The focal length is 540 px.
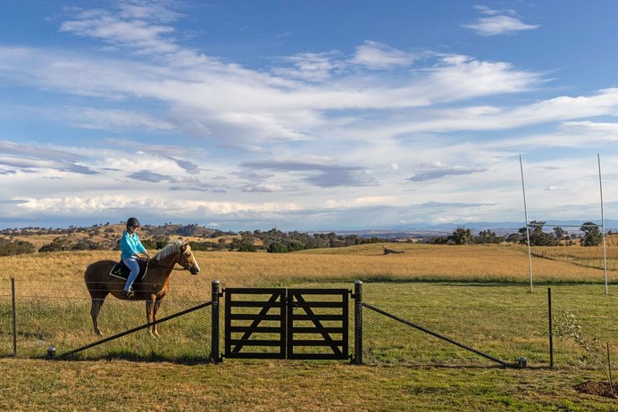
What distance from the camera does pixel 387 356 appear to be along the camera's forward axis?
37.1 feet

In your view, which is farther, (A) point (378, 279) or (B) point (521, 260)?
(B) point (521, 260)

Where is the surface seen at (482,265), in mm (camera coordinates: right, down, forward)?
(15385, 5279, 47361)

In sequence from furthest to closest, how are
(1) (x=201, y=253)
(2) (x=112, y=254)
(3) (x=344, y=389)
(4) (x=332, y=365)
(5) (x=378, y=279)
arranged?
1. (1) (x=201, y=253)
2. (2) (x=112, y=254)
3. (5) (x=378, y=279)
4. (4) (x=332, y=365)
5. (3) (x=344, y=389)

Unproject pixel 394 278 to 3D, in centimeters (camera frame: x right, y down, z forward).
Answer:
(588, 503, 3700)

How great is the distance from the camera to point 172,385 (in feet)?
29.1

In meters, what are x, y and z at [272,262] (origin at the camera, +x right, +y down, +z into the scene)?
(-3.25, 5.13, 48.67)

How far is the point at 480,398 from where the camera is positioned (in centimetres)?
809

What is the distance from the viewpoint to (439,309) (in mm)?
19487

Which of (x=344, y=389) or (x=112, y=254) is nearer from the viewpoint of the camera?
(x=344, y=389)

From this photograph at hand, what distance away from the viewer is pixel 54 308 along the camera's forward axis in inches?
628

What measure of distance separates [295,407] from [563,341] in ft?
26.0

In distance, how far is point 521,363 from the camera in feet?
33.1

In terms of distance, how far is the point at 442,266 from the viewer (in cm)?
4681

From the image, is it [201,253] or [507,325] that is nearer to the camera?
[507,325]

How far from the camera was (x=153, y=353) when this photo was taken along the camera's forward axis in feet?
36.2

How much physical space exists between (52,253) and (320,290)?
152 feet

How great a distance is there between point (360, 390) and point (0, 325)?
10.6 metres

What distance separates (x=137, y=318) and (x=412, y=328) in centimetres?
744

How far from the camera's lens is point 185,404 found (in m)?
7.87

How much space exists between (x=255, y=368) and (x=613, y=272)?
38.6 meters

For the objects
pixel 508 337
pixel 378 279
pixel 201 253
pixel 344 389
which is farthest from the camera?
pixel 201 253

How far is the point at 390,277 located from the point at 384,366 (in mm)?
27315
